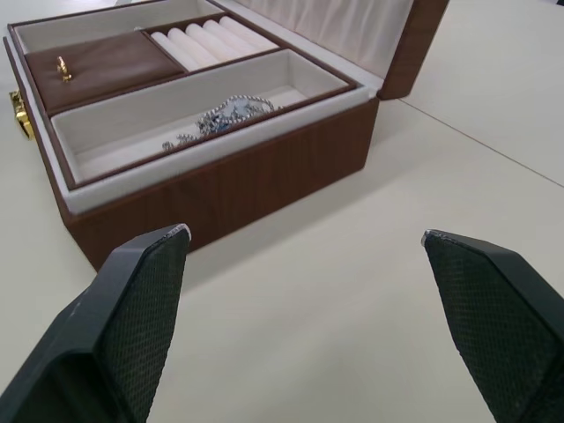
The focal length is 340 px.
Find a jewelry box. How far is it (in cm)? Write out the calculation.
Position in the image: (112, 92)
Opposite edges: (39, 148), (412, 86)
Size in the image = √((412 − 39)² + (148 − 86)²) = 378 px
Actual size ≈ 19.2 cm
Depth = focal length × actual size ÷ size in the image = 340 × 19.2 ÷ 378 = 17.3 cm
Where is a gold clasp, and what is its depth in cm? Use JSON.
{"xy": [62, 66], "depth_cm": 19.5}
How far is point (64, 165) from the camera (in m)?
0.138
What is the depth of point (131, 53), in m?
0.211
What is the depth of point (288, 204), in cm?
20.4
